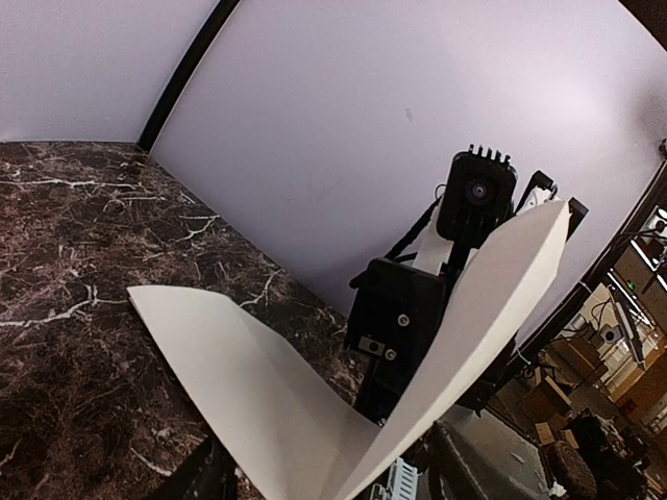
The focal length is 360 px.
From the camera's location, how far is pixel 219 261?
58.1 centimetres

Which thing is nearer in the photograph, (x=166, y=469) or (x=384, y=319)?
(x=166, y=469)

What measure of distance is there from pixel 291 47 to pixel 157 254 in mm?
519

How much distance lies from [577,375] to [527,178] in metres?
4.35

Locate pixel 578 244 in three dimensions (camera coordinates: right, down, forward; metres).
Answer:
(0.521, -0.015, 0.607)

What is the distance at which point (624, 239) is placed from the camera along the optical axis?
1.828ft

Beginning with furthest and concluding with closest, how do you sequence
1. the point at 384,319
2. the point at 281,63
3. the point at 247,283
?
the point at 281,63, the point at 247,283, the point at 384,319

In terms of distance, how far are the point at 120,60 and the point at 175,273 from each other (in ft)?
1.54

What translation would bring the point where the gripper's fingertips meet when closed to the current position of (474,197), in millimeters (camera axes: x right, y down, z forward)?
(78, -83, 88)

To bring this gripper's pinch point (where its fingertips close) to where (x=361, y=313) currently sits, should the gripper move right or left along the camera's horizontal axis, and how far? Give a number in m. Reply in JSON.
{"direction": "right", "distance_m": 0.020}

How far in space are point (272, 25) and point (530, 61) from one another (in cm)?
55.8

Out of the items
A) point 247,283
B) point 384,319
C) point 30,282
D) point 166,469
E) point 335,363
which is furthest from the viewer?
point 247,283

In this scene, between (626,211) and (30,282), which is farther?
(626,211)

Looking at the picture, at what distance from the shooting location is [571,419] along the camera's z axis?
2.71m

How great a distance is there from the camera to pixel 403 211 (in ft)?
2.29

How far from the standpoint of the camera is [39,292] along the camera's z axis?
296 millimetres

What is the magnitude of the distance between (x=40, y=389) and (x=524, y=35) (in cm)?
91.4

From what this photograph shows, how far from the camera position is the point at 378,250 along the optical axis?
28.63 inches

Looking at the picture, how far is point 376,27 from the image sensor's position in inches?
24.93

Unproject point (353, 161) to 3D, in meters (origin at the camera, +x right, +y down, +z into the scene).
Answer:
(0.058, -0.180, 0.705)

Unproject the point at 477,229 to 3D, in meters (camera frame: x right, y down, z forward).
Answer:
(0.085, -0.012, 0.186)

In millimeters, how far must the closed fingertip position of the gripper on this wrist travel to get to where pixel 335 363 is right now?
472

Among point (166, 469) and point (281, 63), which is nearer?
point (166, 469)

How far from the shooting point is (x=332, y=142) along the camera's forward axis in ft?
2.32

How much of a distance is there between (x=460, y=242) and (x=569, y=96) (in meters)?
0.63

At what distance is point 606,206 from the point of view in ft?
1.89

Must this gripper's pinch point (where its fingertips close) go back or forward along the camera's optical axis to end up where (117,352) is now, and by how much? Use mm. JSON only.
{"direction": "forward", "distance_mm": 224}
